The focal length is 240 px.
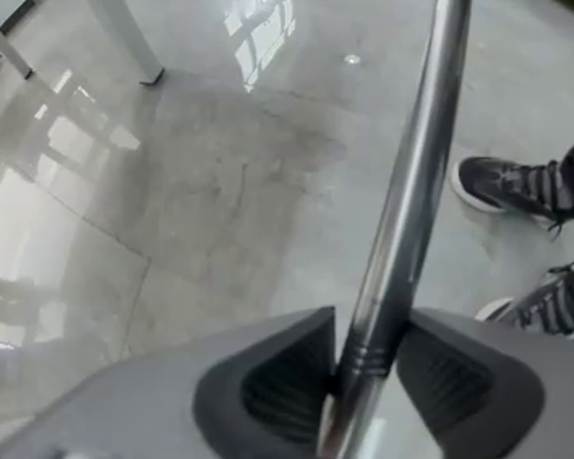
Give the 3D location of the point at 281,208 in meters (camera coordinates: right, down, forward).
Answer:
(-0.010, -0.034, 0.409)

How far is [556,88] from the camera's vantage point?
346mm

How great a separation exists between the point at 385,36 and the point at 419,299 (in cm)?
61.9

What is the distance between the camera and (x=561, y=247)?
0.975ft

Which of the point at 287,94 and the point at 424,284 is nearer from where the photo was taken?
the point at 424,284

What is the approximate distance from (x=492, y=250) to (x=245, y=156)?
47.6 cm

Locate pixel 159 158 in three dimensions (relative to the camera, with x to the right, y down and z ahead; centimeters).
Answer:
(-26.0, -13.4, 47.4)

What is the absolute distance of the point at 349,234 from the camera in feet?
1.250

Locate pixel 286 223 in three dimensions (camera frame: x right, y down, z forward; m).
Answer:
(-0.002, -0.010, 0.402)

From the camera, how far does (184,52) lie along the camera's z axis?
0.547m

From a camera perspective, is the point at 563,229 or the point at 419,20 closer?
the point at 563,229

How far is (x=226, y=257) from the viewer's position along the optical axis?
406 mm

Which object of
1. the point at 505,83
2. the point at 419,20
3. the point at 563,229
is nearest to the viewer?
the point at 563,229

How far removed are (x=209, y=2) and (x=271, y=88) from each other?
500 mm

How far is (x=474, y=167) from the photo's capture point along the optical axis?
31.8cm

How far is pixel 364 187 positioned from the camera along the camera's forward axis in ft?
1.289

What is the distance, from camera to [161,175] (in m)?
0.462

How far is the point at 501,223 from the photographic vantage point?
334 millimetres

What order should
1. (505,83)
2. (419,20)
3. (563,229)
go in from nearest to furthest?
(563,229) < (505,83) < (419,20)

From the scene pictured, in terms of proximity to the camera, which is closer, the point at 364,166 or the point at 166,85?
the point at 364,166

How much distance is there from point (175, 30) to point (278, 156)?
0.577 metres

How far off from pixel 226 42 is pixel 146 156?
1.146 feet

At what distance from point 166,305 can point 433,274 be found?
435mm
